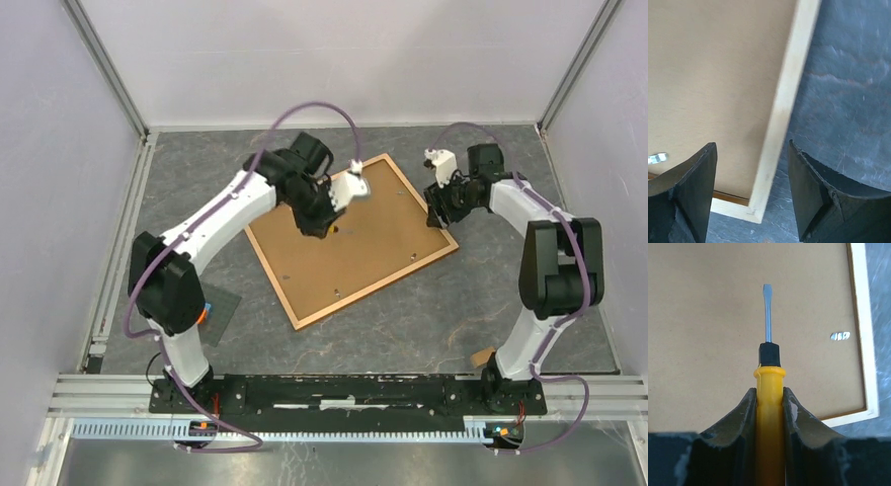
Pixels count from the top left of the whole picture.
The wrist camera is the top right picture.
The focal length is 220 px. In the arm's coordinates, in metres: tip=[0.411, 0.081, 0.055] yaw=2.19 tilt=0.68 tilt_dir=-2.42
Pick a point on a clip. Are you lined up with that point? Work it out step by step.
Clip: pixel (654, 158)
Where the gripper would land if lowered vertically: (756, 131)
Gap right in the picture ~ -0.096 m
Gap up in the picture ~ -0.028 m
Picture right, in the arm's axes = (cos(yaw), sin(yaw)) = (cos(2.19), sin(2.19)) = (-0.580, 0.814)
Picture up, in the arm's axes = (-sin(yaw), cos(yaw)) = (-0.814, -0.580)
Move = gap right * picture right + gap up * picture up = -0.096 * (-0.580, 0.814) + (-0.028) * (-0.814, -0.580) = (0.078, -0.062) m
Target = tip + move = (0.411, 0.081) + (0.078, -0.062) = (0.489, 0.019) m
Length of the move = sqrt(0.078**2 + (-0.062)**2) = 0.100 m
Lined up (within 0.02 m)? 0.100 >= 0.02, so no
